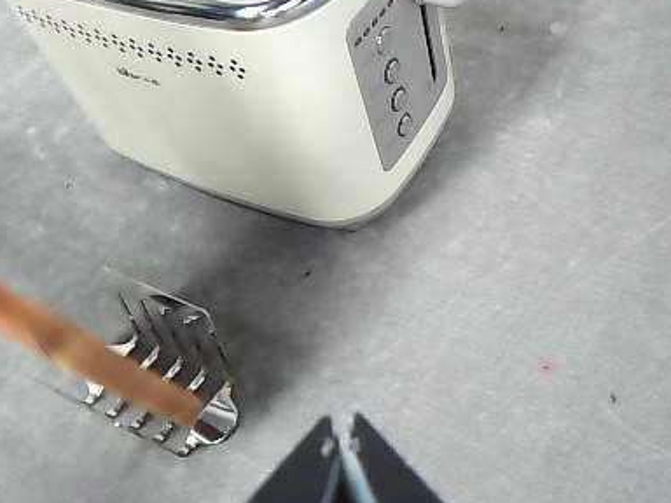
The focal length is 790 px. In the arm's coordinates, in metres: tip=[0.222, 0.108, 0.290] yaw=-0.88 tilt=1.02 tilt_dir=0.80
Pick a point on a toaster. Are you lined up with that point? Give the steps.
Toaster: at (242, 23)
Where the gripper would land, going straight down: below the image
Gap right in the image ≈ -0.066 m
Gap up in the image ≈ 0.262 m
Image right, in the arm's axes = (cos(yaw), sin(yaw)) = (cos(-0.88), sin(-0.88)) = (0.637, -0.771)
Image up, in the arm's axes = (-sin(yaw), cos(yaw)) = (0.771, 0.637)
Move = gap right * image right + gap up * image up = -0.066 * (0.637, -0.771) + 0.262 * (0.771, 0.637) = (0.160, 0.218) m
Target = tip + move = (0.222, 0.108) + (0.160, 0.218) = (0.382, 0.326) m
Distance to move = sqrt(0.160^2 + 0.218^2) = 0.270 m
Lined up (within 0.02 m)? 0.270 >= 0.02, so no
